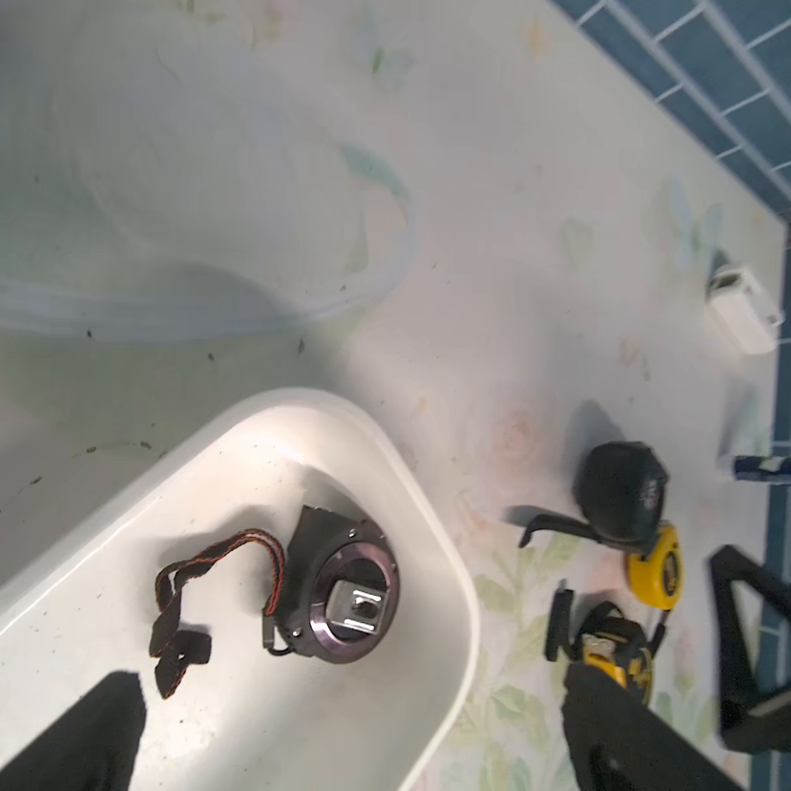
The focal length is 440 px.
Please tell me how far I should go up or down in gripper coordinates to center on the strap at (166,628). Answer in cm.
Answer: For the arm to point straight at the strap at (166,628), its up/down shift in the gripper frame is 6.5 cm down.
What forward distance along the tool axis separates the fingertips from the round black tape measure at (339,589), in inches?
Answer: It's 3.5 in.
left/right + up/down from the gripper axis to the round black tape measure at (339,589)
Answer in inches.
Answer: Shift 0.2 in to the left and 2.7 in down.
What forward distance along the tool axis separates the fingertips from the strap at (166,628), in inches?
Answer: It's 2.6 in.
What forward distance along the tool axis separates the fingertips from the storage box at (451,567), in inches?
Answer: It's 3.5 in.
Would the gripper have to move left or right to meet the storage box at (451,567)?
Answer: Easy: right.
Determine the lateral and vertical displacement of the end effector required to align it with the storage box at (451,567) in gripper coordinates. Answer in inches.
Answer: The sideways and vertical offset from the gripper's axis to the storage box at (451,567) is 1.8 in to the right and 2.3 in down.
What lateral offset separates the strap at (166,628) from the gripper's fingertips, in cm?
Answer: From here, 7.6 cm to the left.
